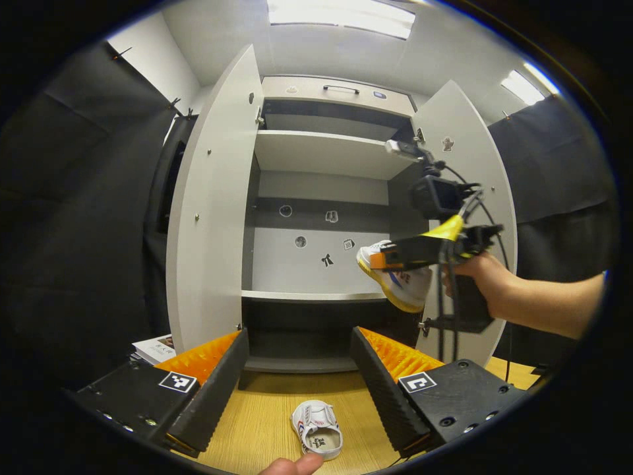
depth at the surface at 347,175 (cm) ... 72.0
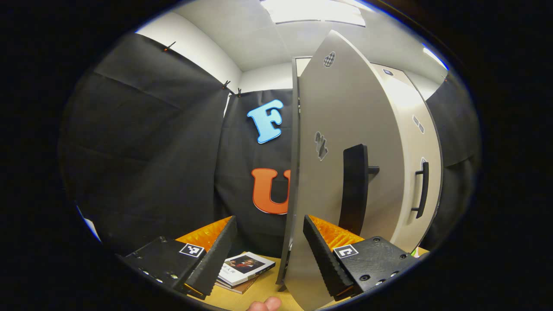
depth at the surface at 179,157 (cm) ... 63.9
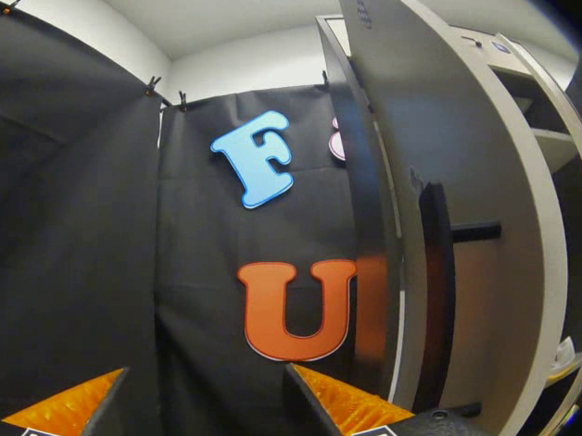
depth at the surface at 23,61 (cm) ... 38.3
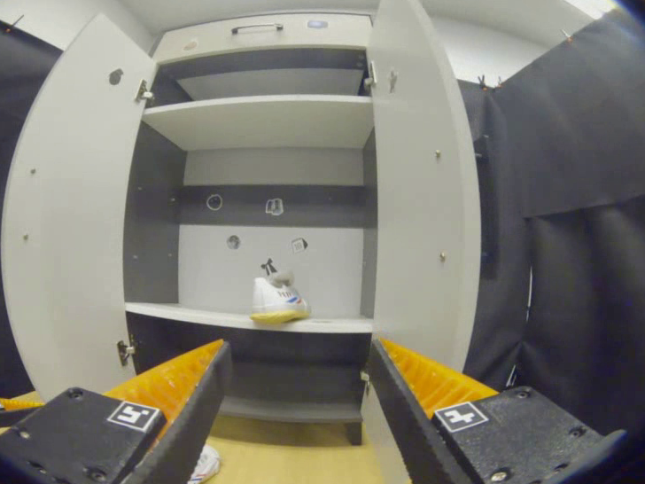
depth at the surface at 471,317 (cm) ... 18.4
